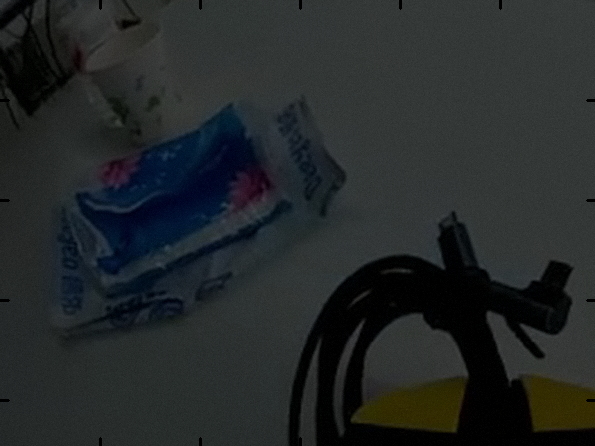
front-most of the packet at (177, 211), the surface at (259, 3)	The packet at (177, 211).
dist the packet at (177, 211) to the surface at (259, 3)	348 mm.
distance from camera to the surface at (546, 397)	85 mm.
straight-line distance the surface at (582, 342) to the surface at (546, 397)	115 mm.
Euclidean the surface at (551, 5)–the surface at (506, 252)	277 mm.
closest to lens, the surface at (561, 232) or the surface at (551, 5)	The surface at (561, 232).
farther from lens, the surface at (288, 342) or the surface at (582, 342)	The surface at (288, 342).
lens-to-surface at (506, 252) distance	218 mm.
